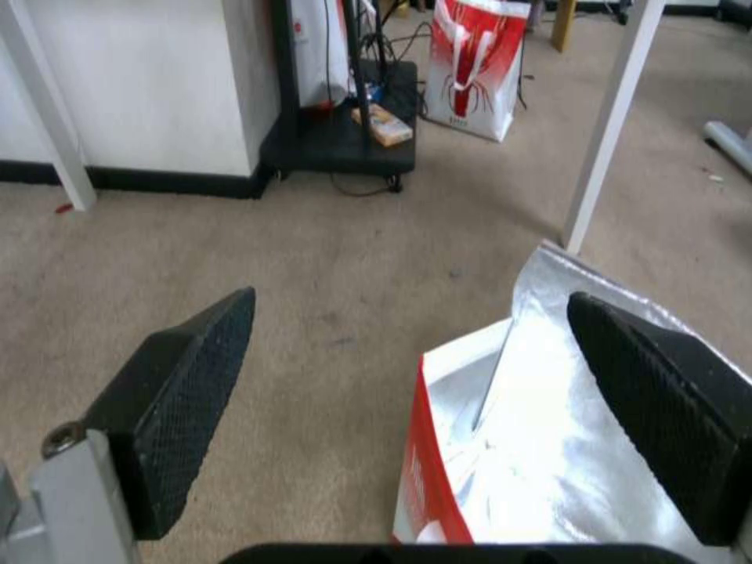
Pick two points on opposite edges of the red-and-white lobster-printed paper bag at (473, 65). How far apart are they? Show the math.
Physical size ~ 28.6 cm
Edge pixels: (430, 59), (519, 73)
Size in pixels = sqrt((519 - 430)**2 + (73 - 59)**2) = 90 px
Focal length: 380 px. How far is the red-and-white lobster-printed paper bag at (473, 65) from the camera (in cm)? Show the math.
Distance = focal length * physical size / size in pixels = 380 * 28.6 / 90 = 120.8 cm
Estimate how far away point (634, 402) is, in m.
0.092
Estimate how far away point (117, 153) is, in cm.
98.0
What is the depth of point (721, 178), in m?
1.155
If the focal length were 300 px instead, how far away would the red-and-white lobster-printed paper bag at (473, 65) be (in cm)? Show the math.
Distance = focal length * physical size / size in pixels = 300 * 28.6 / 90 = 95.3 cm
